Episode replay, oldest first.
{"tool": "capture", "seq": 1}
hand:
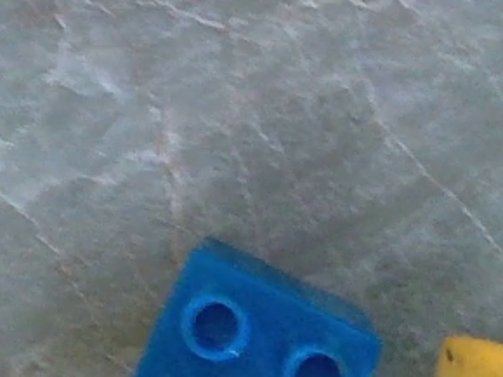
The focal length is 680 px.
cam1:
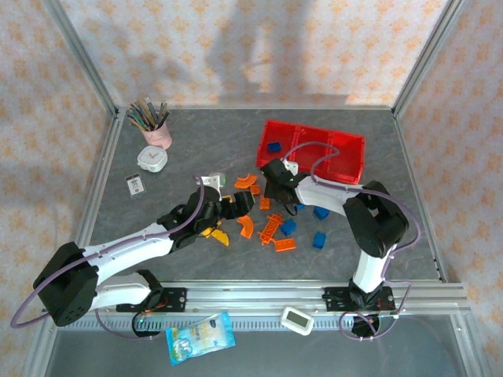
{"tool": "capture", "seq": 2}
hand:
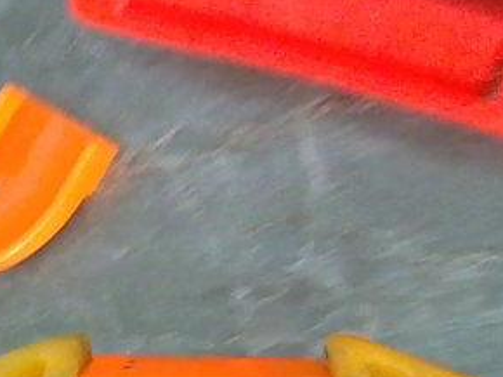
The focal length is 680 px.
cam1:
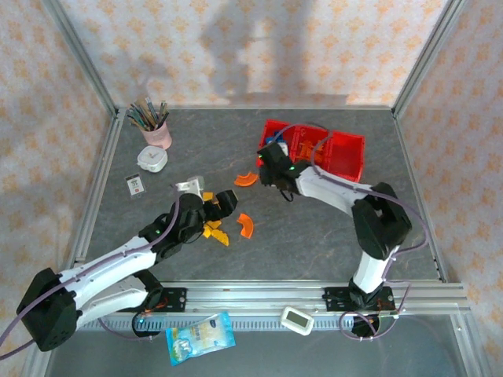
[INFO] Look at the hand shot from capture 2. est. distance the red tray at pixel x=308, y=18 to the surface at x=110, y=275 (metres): 0.090
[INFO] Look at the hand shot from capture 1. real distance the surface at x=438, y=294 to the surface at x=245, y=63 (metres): 0.052
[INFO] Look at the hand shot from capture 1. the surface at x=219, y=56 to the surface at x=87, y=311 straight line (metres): 0.052
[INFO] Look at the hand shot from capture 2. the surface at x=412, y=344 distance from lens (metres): 0.183
